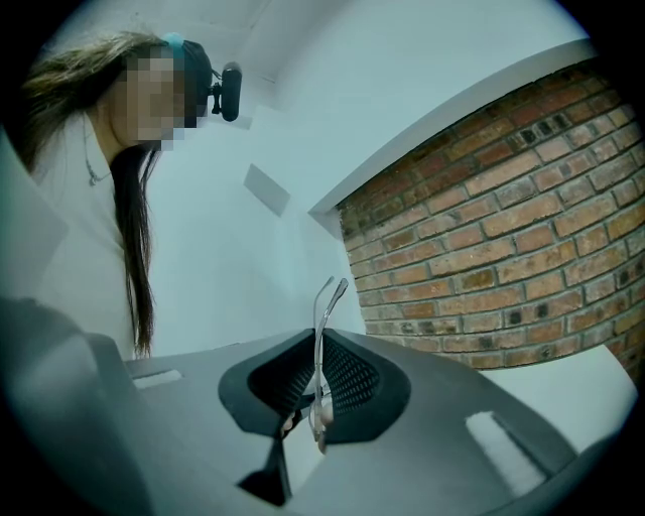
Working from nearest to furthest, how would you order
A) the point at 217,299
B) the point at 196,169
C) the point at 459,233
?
the point at 459,233 → the point at 217,299 → the point at 196,169

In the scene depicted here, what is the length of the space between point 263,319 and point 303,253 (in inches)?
11.59

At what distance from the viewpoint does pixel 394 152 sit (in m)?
0.382

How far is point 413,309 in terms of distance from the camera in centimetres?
44.0

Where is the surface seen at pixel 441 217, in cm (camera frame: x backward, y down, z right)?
(-37.4, -11.5, 34.9)

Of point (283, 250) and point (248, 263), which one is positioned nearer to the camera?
point (248, 263)

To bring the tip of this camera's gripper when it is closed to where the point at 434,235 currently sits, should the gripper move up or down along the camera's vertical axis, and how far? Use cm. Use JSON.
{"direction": "up", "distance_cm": 11.5}

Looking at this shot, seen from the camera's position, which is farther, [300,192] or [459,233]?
[300,192]

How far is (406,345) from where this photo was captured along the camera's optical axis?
0.450 metres

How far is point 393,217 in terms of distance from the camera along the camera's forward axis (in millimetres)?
497

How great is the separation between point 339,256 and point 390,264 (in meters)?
0.222

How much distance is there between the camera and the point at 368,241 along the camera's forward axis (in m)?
0.585

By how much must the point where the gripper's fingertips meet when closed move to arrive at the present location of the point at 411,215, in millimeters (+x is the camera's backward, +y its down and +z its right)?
(-339, -186, 295)

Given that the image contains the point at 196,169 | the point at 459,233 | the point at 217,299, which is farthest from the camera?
the point at 196,169

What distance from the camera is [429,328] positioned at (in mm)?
394

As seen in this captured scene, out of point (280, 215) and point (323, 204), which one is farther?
point (280, 215)

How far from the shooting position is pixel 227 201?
578mm

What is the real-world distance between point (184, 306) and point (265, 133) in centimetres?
95.2

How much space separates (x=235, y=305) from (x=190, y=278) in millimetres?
189

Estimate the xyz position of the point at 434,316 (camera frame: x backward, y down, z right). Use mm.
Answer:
(-385, 186, 341)

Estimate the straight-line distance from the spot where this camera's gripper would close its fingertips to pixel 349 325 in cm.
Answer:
53.6

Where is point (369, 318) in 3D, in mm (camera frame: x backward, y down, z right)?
(-584, 258, 190)

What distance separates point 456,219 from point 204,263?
833mm

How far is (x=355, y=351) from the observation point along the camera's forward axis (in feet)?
0.243

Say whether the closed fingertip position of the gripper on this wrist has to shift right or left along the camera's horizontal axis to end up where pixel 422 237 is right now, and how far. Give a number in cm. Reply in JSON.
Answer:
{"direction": "right", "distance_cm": 31.6}

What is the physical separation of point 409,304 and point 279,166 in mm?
755

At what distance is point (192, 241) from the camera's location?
0.472 metres
